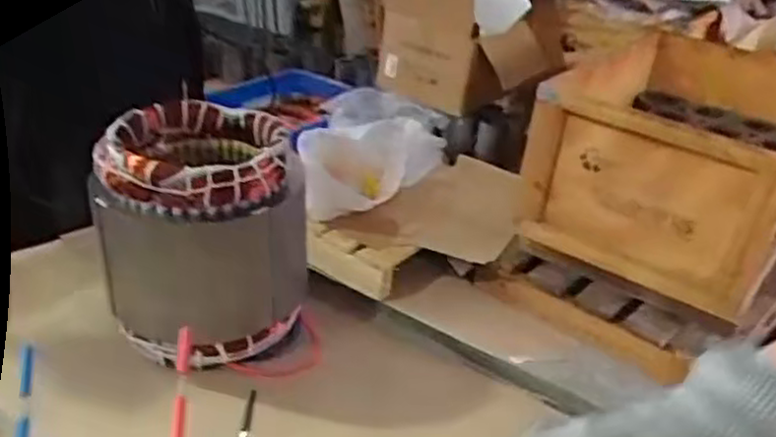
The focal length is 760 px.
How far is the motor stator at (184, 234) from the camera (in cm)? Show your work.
Opposite edges: (195, 99), (195, 369)
Real size ≈ 21.0 cm
Size in the image = 369 − 99 = 270 px
Depth = focal length × real size ÷ size in the image = 760 × 21.0 ÷ 270 = 59.1 cm
